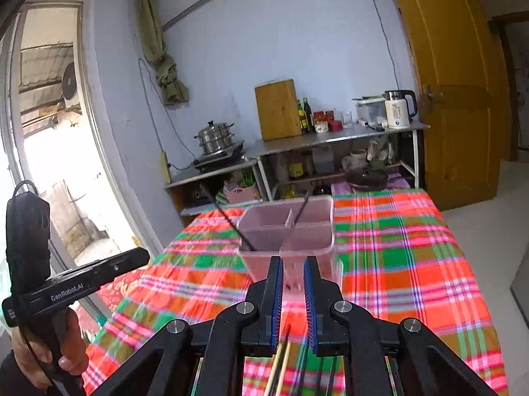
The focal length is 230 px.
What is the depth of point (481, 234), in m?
1.176
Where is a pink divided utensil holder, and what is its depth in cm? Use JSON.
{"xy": [293, 241], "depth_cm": 35.0}
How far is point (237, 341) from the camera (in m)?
0.062
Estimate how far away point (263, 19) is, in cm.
130.3
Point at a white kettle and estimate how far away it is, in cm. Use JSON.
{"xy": [399, 117], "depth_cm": 116.3}
